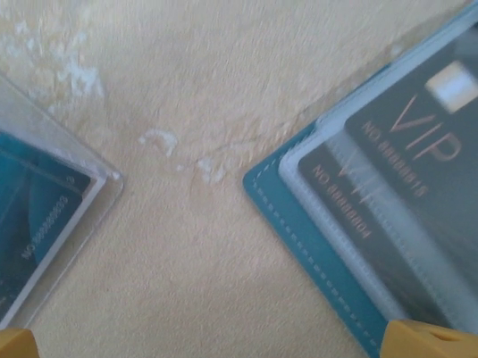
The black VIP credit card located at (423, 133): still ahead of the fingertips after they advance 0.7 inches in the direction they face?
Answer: yep
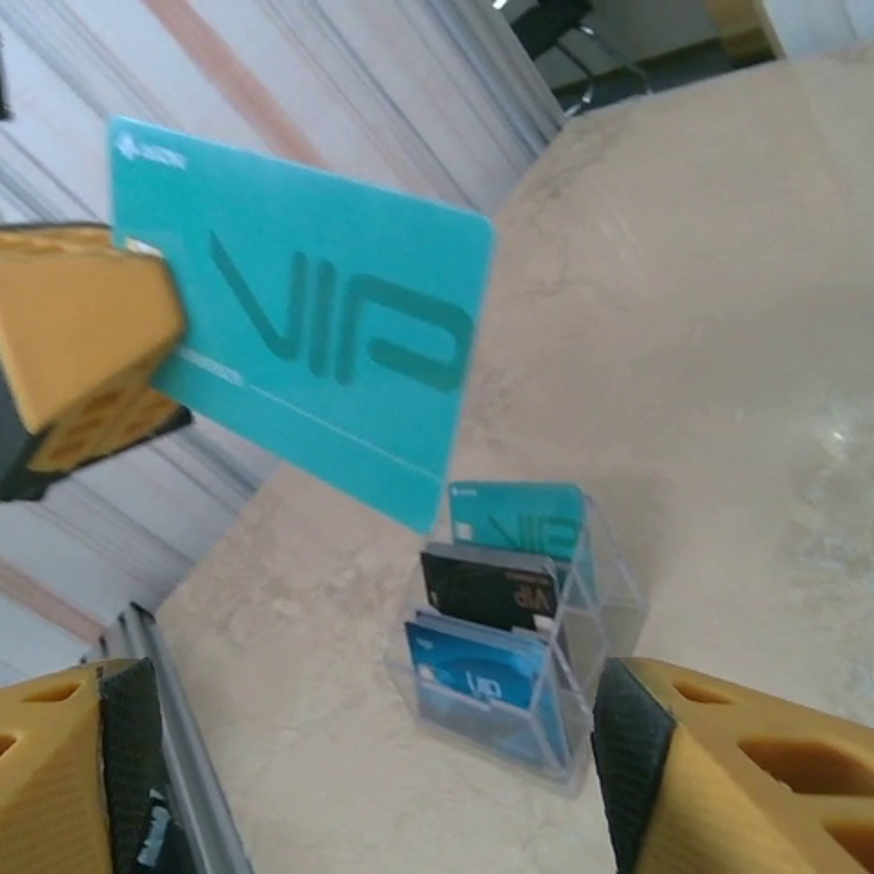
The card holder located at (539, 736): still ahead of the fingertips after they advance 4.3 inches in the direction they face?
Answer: yep
